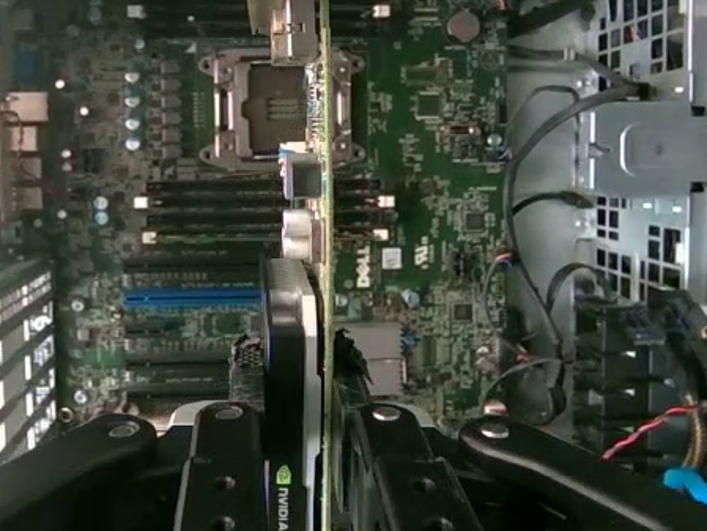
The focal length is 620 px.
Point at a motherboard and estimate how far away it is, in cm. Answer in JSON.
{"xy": [155, 204], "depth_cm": 38.0}
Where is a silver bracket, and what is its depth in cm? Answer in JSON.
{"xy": [652, 148], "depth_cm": 31.4}
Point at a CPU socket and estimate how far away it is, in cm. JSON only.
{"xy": [260, 98], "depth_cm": 38.4}
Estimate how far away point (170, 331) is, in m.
0.39
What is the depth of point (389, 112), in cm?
39.0
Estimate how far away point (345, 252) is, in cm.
39.2
